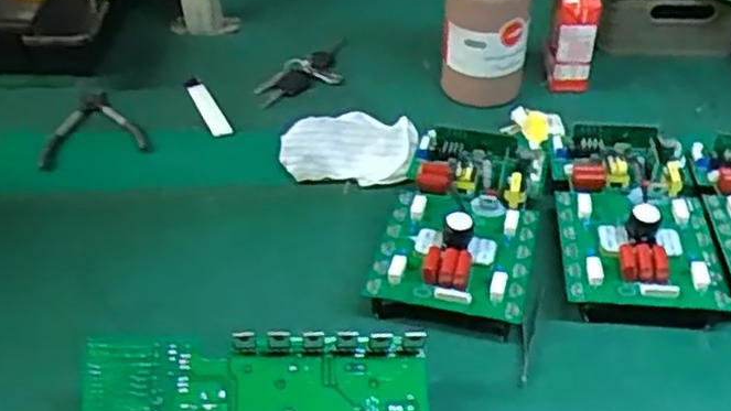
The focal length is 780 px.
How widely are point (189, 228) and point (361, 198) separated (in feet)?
0.522

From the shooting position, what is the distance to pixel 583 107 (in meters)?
0.868

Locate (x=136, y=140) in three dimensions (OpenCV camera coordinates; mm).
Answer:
(-234, -66, 803)

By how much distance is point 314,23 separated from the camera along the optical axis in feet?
3.360

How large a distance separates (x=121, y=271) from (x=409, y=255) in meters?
0.256

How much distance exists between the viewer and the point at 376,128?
76.9cm

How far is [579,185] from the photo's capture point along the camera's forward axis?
27.64 inches

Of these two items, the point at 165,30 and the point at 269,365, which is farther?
the point at 165,30

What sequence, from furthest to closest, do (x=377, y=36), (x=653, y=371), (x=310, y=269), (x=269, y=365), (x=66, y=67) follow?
(x=377, y=36)
(x=66, y=67)
(x=310, y=269)
(x=653, y=371)
(x=269, y=365)

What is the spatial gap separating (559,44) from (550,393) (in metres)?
0.402

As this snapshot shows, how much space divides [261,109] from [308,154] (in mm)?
114

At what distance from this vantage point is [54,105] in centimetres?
87.0

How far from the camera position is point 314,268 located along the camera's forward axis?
65.6cm

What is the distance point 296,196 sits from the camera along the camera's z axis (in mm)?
743

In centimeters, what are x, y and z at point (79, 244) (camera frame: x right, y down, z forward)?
(-26.0, 3.5, 71.2)

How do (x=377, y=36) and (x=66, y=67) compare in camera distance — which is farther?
(x=377, y=36)

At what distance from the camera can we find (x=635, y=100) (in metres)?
0.860

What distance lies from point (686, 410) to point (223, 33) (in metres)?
0.663

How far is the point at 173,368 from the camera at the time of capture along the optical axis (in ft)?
1.707

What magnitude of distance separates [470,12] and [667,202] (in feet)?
0.895

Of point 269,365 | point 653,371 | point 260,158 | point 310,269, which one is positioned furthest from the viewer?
point 260,158

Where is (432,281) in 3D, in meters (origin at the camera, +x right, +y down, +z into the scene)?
(0.052, 0.059, 0.608)

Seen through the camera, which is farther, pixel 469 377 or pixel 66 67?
pixel 66 67
